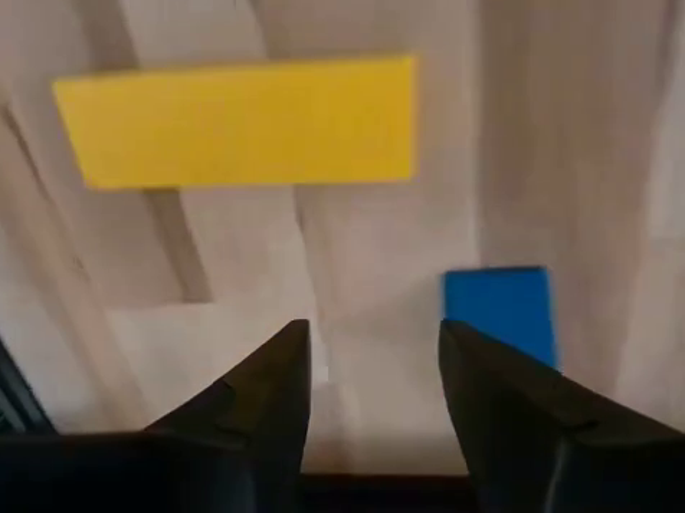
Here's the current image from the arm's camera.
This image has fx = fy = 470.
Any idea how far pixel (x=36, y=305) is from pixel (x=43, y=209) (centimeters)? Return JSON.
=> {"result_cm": 4.3}
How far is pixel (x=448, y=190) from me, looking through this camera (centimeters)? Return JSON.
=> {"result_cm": 13.0}
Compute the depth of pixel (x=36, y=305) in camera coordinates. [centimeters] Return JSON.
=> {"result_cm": 17.2}
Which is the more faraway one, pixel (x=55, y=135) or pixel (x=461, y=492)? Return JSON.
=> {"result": "pixel (x=461, y=492)"}
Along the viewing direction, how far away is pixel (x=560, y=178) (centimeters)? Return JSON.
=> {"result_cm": 12.5}
